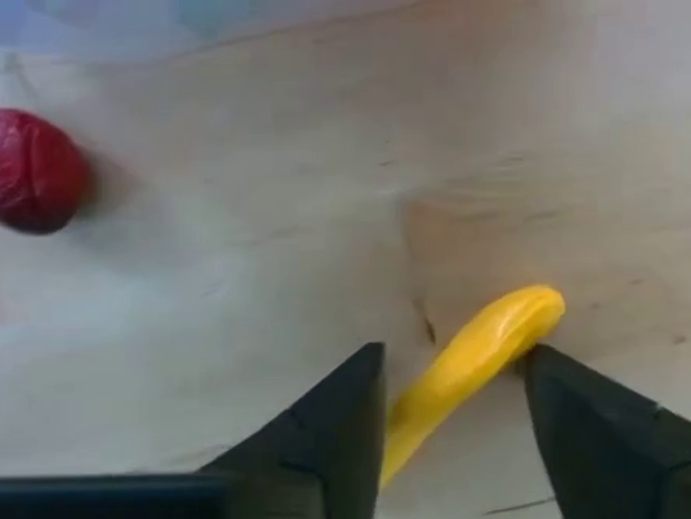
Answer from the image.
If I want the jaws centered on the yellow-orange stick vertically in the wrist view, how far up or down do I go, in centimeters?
Approximately 0.5 cm up.
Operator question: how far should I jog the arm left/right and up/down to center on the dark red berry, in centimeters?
8.5 cm left and 4.2 cm up should do it.
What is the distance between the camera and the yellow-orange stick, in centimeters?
10.1 cm or so.
